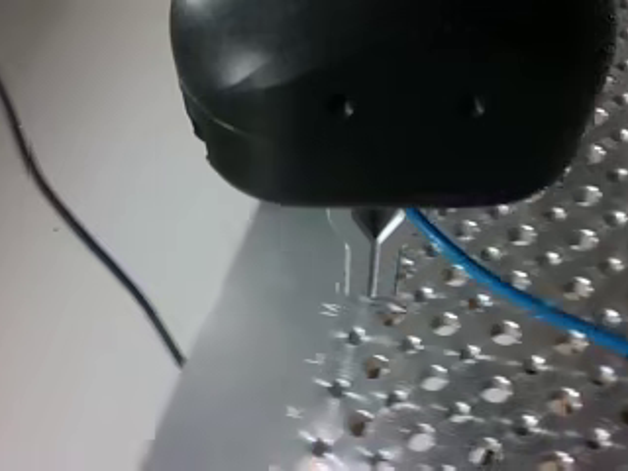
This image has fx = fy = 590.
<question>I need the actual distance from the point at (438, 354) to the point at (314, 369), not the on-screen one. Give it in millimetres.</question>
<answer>44 millimetres</answer>
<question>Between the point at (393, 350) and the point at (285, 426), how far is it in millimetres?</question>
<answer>45 millimetres</answer>
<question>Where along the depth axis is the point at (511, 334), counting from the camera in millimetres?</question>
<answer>198 millimetres</answer>
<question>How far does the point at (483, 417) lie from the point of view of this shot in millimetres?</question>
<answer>185 millimetres</answer>
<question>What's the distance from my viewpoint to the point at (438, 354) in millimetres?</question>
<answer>201 millimetres</answer>
